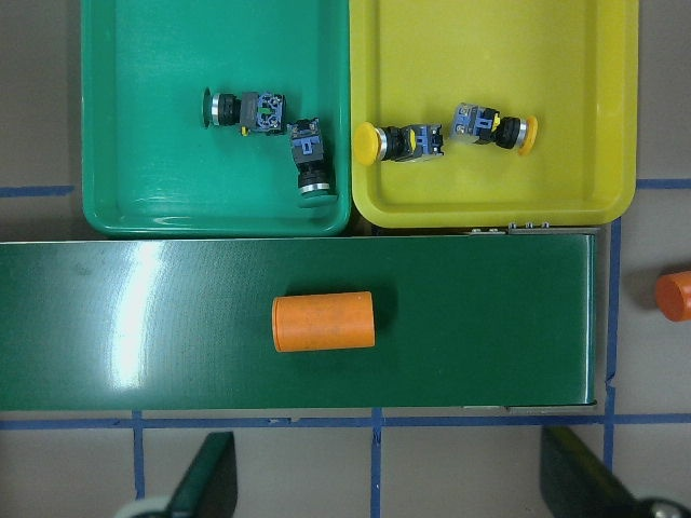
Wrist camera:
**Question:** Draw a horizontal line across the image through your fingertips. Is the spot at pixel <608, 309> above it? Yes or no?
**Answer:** Yes.

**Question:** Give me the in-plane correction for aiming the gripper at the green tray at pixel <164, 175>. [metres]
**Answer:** 0.193 metres left and 0.103 metres up, roughly.

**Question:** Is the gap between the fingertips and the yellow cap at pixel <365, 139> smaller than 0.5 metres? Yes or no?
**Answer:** Yes.

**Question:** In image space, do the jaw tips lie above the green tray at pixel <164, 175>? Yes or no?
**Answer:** No.

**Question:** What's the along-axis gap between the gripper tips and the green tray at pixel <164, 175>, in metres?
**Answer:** About 0.347 metres.

